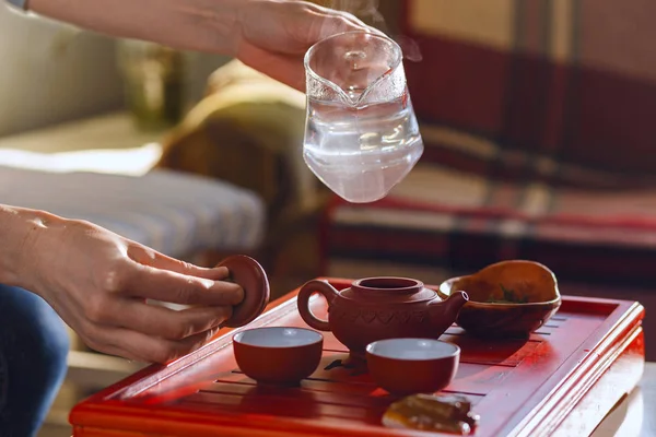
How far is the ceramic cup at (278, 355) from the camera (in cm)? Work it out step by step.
Edge pixels: (233, 354), (321, 354)
Physical span ≈ 6.2 cm
Apparent span = 321 - 233 = 88 px
Focal length ≈ 1920 px
Depth = focal length * physical span / apparent span = 1920 * 6.2 / 88 = 135.3 cm
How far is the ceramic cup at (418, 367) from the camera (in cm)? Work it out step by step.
Edge pixels: (366, 364), (458, 364)
Physical span ≈ 6.3 cm
Apparent span = 458 - 366 = 92 px
Depth = focal length * physical span / apparent span = 1920 * 6.3 / 92 = 131.5 cm
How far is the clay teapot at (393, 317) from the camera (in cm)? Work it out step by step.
Edge pixels: (297, 305), (468, 299)
Physical span ≈ 12.6 cm
Apparent span = sqrt((468 - 297)^2 + (305 - 299)^2) = 171 px
Depth = focal length * physical span / apparent span = 1920 * 12.6 / 171 = 141.5 cm
